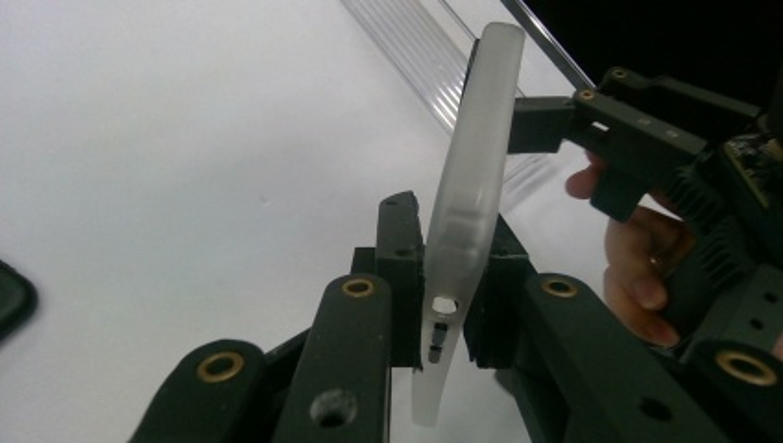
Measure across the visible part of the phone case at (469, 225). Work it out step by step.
Physical span ~ 1.2 cm
Opposite edges: (433, 217), (494, 231)
Apparent span = sqrt((494 - 433)**2 + (231 - 217)**2) = 63 px
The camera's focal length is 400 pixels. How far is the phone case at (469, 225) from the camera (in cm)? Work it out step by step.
Distance = focal length * physical span / apparent span = 400 * 1.2 / 63 = 7.6 cm
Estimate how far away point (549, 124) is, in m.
0.166
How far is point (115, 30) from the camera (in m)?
0.246
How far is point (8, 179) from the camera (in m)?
0.190
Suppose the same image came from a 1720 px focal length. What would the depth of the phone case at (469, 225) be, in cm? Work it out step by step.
Distance = focal length * physical span / apparent span = 1720 * 1.2 / 63 = 32.8 cm
